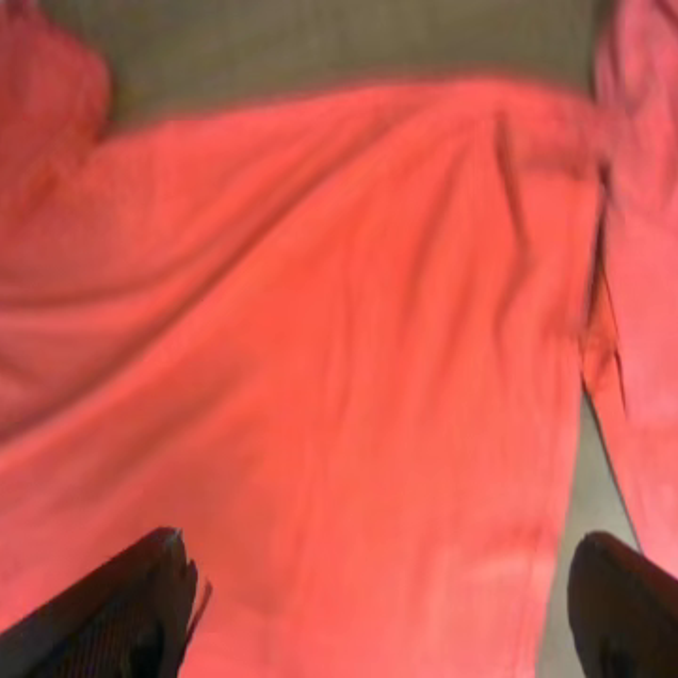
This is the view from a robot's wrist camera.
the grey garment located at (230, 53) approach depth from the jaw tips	41.1 cm
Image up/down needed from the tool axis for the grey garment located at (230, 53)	Up
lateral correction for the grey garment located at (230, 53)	11.0 cm to the left
